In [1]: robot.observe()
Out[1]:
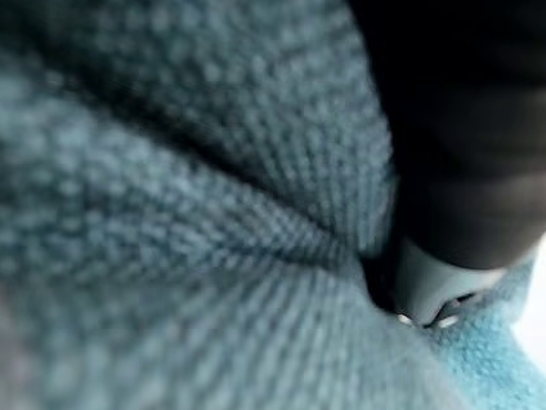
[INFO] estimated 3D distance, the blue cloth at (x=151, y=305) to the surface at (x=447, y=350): 7 cm
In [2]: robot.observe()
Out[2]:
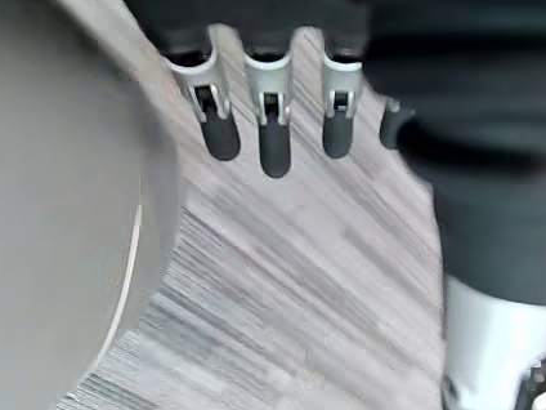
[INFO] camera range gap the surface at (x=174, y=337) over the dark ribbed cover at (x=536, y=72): 56 cm
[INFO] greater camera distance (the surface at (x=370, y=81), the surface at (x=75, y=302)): the surface at (x=75, y=302)
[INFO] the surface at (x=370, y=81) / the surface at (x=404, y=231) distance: 80 cm
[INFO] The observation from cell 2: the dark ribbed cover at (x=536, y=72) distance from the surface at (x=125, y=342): 63 cm
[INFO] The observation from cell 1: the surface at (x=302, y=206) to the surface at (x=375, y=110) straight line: 2 cm
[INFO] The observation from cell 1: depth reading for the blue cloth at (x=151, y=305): 5 cm
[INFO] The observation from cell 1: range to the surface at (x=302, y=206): 7 cm
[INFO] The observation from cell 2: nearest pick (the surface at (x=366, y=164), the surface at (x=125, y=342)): the surface at (x=125, y=342)
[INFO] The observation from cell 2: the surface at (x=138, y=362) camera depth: 58 cm
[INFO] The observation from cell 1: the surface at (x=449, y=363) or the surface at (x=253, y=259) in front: the surface at (x=253, y=259)
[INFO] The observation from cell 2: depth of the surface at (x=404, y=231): 81 cm
